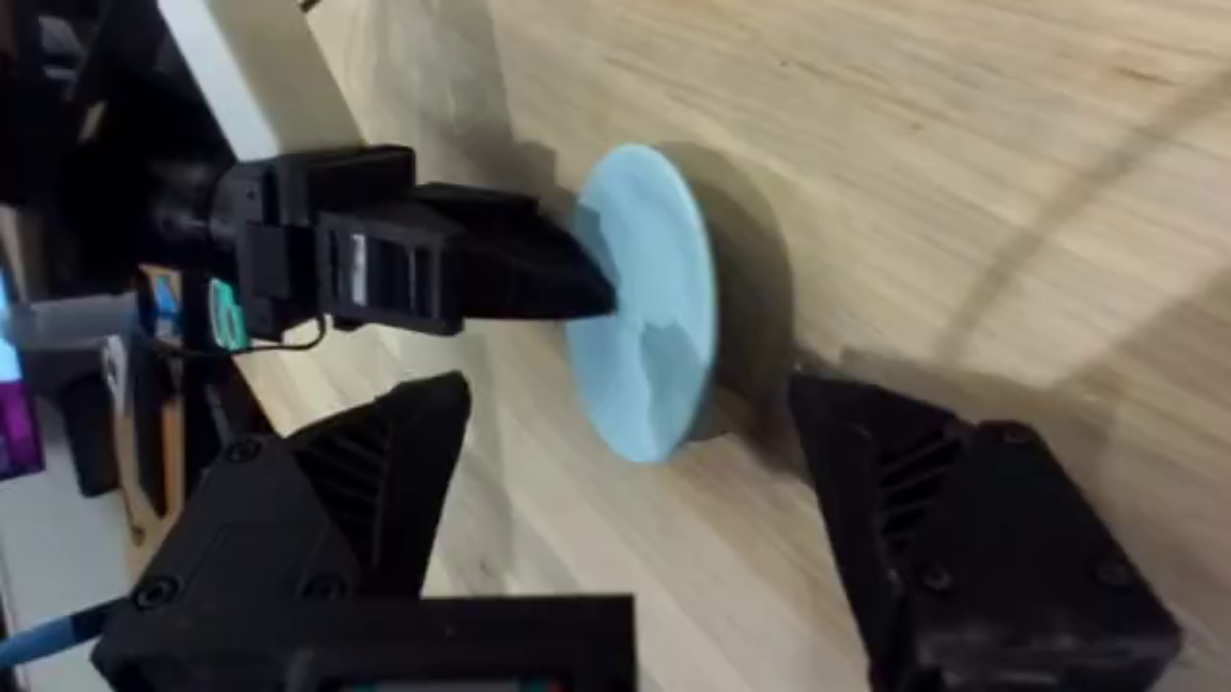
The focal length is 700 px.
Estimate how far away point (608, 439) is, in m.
0.274
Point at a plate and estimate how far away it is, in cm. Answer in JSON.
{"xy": [645, 289], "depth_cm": 25.5}
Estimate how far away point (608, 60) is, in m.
0.273
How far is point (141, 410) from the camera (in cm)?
143.7
